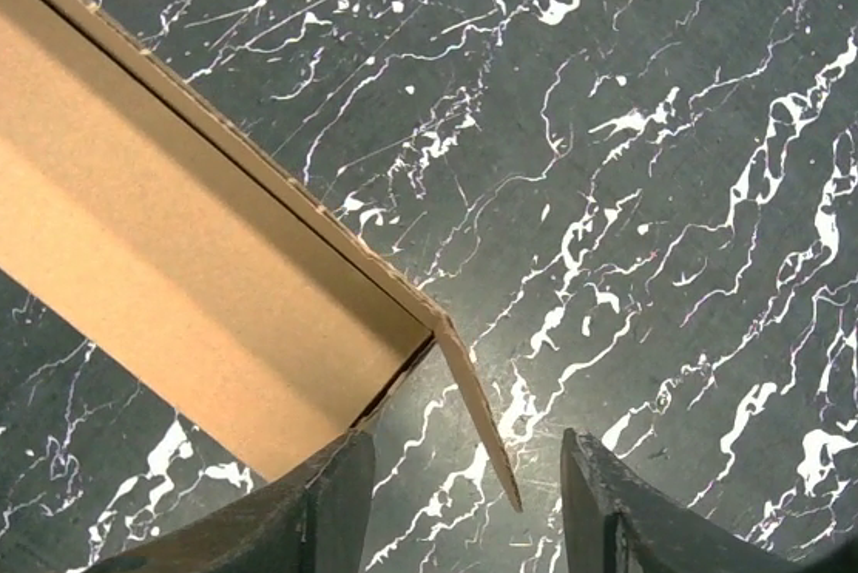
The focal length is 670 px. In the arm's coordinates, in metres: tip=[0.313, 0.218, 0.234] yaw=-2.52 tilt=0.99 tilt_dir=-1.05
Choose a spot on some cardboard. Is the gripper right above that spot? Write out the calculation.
Cardboard: at (22, 118)
Where the gripper would land: (419, 440)
Offset right in the image ≈ -0.111 m
Offset up in the image ≈ 0.083 m
Image right, in the arm's axes = (cos(yaw), sin(yaw)) = (cos(-2.52), sin(-2.52)) = (-0.813, -0.582)
Image up, in the arm's axes = (-sin(yaw), cos(yaw)) = (0.582, -0.813)
Move = offset right · image right + offset up · image up = -0.111 · (-0.813, -0.582) + 0.083 · (0.582, -0.813) = (0.139, -0.003) m
Target = tip + move = (0.313, 0.218) + (0.139, -0.003) = (0.452, 0.215) m
Length of the move = √(0.139² + (-0.003)²) = 0.139 m
Lined up (within 0.02 m)? 0.139 ≥ 0.02, so no
